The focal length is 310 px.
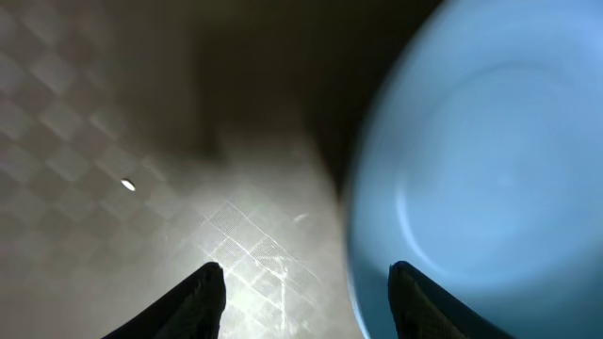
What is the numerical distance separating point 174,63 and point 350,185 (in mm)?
92

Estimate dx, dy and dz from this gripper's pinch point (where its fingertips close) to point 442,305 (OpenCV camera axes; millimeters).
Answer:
(31, -4, -29)

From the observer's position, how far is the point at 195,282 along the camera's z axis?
0.081 meters

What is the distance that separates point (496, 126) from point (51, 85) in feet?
0.629

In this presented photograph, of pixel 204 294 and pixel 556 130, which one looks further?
pixel 556 130

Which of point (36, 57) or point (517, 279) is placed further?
point (517, 279)

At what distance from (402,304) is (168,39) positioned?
0.124m

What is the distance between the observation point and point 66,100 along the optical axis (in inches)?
4.61

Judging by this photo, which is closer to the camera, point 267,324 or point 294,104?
point 294,104

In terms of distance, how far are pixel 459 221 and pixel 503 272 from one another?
4.5 cm

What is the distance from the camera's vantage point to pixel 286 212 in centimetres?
14.3

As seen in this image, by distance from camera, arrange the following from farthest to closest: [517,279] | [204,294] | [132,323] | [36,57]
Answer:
[517,279] > [36,57] > [204,294] > [132,323]

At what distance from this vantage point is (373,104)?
13.8 centimetres

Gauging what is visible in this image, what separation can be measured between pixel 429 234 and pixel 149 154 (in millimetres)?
136

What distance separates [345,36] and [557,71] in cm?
10.1

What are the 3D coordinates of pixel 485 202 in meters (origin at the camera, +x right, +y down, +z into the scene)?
(0.093, 0.017, 0.156)

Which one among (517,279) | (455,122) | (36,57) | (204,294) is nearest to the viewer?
(204,294)

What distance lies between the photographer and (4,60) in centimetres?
11.1

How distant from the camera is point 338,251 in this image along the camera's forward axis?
15.3 centimetres

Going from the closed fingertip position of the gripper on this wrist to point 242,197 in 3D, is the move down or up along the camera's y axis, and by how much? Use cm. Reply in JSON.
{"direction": "up", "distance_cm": 2.1}

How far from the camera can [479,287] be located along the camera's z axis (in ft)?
0.554

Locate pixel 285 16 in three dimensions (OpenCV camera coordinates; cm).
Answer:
(-0.8, -6.2, 12.4)

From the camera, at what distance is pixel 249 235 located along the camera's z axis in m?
0.143

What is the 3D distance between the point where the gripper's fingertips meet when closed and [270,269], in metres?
0.058

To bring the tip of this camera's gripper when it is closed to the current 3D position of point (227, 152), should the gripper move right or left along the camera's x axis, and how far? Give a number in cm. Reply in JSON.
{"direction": "left", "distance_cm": 3.2}

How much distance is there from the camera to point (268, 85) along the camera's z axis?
0.129 m

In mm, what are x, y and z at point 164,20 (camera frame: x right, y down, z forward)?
(-54, -57, 117)
